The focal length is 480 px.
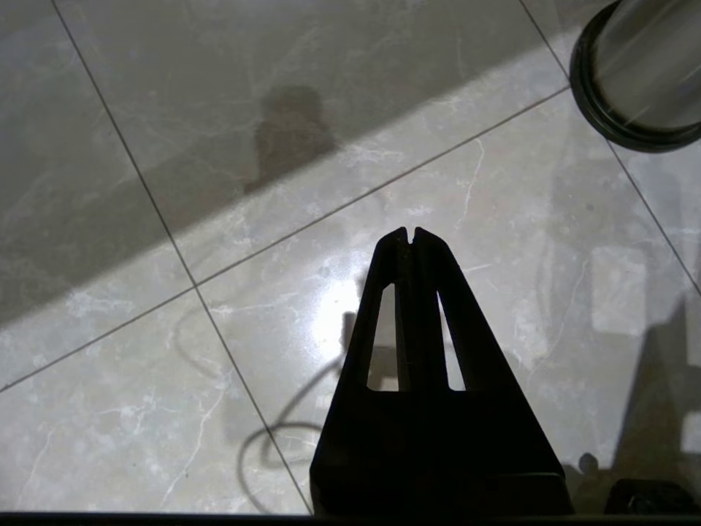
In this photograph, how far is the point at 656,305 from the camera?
25.35 inches

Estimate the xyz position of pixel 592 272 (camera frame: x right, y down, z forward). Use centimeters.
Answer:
(34.1, 1.4, 65.4)

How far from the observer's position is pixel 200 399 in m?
0.65

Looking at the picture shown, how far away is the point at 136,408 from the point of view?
0.66m

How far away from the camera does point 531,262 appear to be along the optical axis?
25.99 inches

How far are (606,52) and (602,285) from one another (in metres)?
0.32

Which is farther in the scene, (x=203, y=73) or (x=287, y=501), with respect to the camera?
(x=203, y=73)

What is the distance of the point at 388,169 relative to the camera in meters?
0.69

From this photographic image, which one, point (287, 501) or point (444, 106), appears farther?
point (444, 106)

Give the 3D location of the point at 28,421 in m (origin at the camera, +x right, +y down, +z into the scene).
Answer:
(-0.444, 0.218, 0.666)

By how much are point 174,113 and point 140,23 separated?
155mm

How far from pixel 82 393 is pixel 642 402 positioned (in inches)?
30.34

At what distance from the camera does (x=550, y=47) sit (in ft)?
2.29

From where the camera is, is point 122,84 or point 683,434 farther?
point 122,84

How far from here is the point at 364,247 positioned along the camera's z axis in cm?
65.1

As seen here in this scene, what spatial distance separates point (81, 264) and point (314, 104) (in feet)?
1.32

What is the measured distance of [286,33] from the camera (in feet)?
2.36

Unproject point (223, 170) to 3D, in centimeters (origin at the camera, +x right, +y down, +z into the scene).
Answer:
(-18.3, -13.2, 69.3)

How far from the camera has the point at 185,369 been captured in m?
0.66

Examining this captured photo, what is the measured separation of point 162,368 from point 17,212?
0.31m

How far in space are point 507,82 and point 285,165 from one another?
1.146 feet
